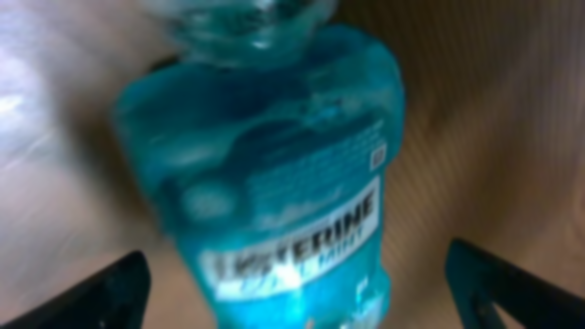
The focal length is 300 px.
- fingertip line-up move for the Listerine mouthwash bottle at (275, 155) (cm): 0.4 to the left, 4.0 up
